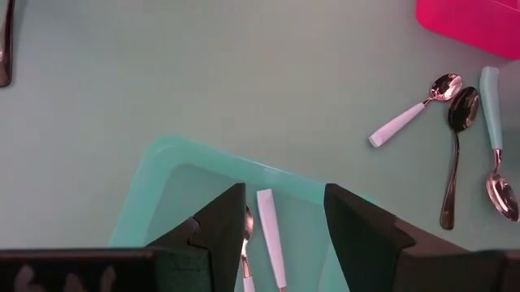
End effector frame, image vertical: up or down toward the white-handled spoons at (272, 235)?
Move down in the image.
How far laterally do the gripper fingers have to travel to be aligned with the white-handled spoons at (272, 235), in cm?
Estimate: 0.1 centimetres left.
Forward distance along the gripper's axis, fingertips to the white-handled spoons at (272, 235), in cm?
10.6 centimetres from the fingertips.
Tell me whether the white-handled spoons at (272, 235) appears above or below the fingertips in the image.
In the image, the white-handled spoons at (272, 235) is below the fingertips.
